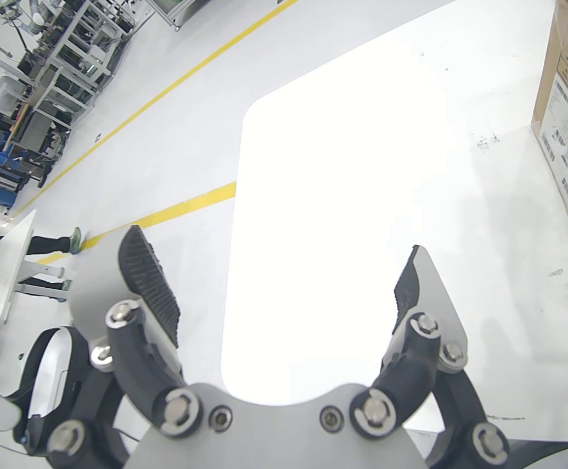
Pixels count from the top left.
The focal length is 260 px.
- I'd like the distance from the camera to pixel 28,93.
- roughly 370.1 centimetres
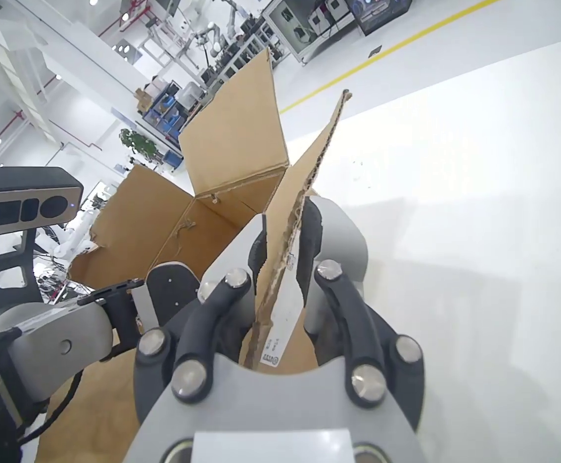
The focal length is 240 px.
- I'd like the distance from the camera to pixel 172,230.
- roughly 41.3 centimetres
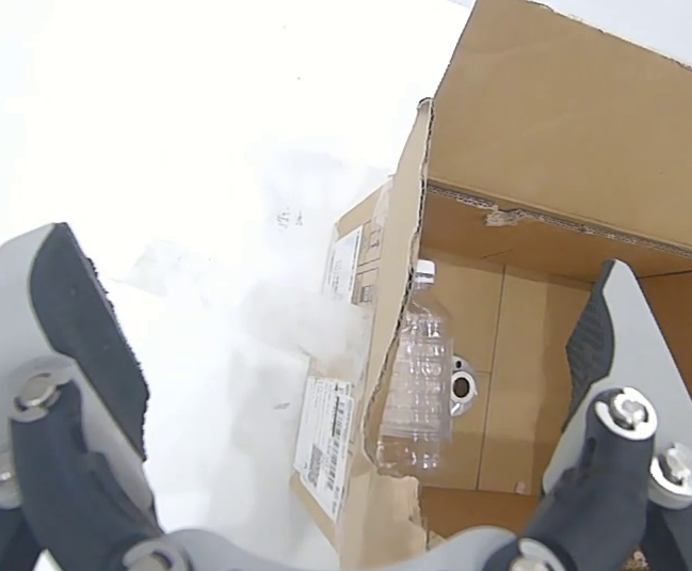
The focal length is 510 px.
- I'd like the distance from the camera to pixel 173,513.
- roughly 42.6 centimetres
